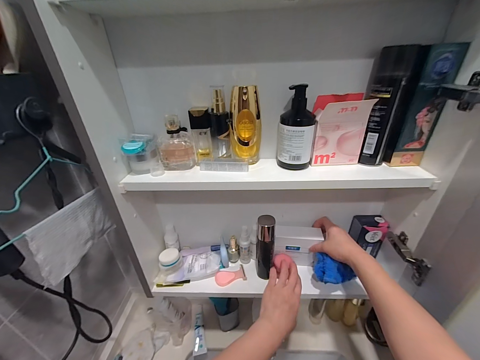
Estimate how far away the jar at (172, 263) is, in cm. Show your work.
Opposite edges: (169, 247), (169, 274)
Real size ~ 6.9 cm
Apparent size = 274 - 247 = 27 px
Focal length ~ 200 px
Depth = focal length * real size / apparent size = 200 * 6.9 / 27 = 51.1 cm
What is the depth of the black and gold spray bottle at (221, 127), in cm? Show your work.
Opposite edges: (217, 87), (221, 158)
Real size ~ 13.9 cm
Apparent size = sqrt((221 - 217)**2 + (158 - 87)**2) = 71 px
Depth = focal length * real size / apparent size = 200 * 13.9 / 71 = 39.2 cm
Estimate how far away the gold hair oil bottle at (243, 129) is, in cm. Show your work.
Opposite edges: (249, 85), (249, 164)
Real size ~ 15.5 cm
Apparent size = 164 - 85 = 79 px
Depth = focal length * real size / apparent size = 200 * 15.5 / 79 = 39.2 cm
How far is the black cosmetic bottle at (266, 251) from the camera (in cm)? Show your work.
Opposite edges: (266, 214), (263, 279)
Real size ~ 15.1 cm
Apparent size = sqrt((266 - 263)**2 + (279 - 214)**2) = 65 px
Depth = focal length * real size / apparent size = 200 * 15.1 / 65 = 46.5 cm
